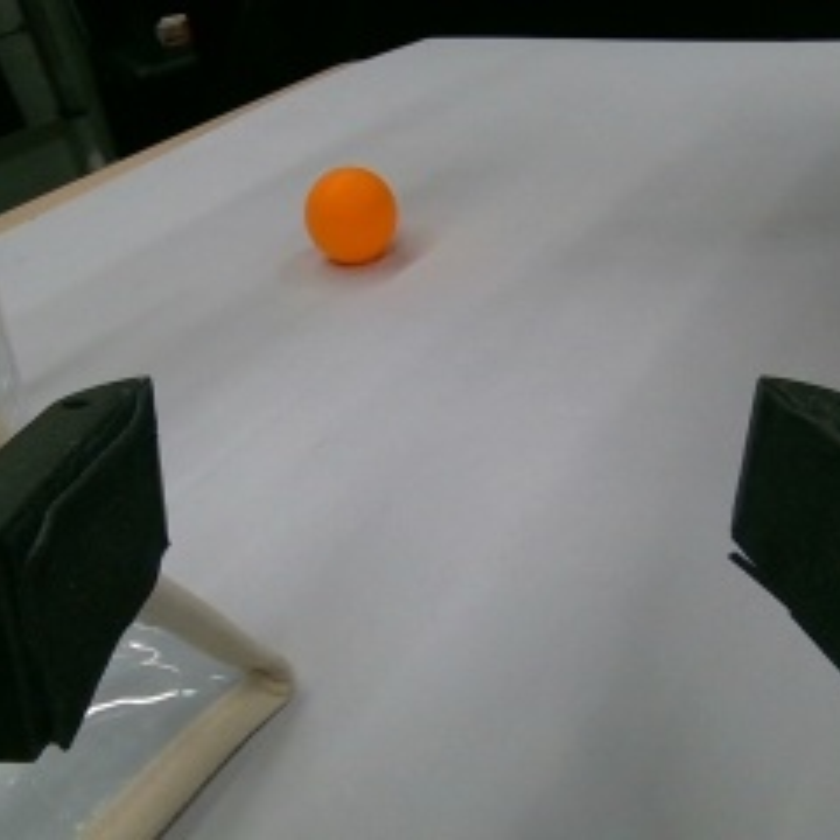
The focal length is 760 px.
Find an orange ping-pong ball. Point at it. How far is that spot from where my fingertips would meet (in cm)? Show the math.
Where the fingertips would meet: at (467, 433), depth: about 11.2 cm
Orange ping-pong ball: at (351, 201), depth: about 31.4 cm
Ahead = object depth - fingertip depth = 31.4 - 11.2 = 20.2 cm
Right of the fingertips: about -3.0 cm
Down from the fingertips: about -9.3 cm
Total distance = sqrt(ahead^2 + right^2 + down^2) = sqrt(20.2^2 + (-3.0)^2 + (-9.3)^2) = 22.4 cm
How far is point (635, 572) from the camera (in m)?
0.186
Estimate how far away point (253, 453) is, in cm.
24.2
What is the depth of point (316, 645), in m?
0.181
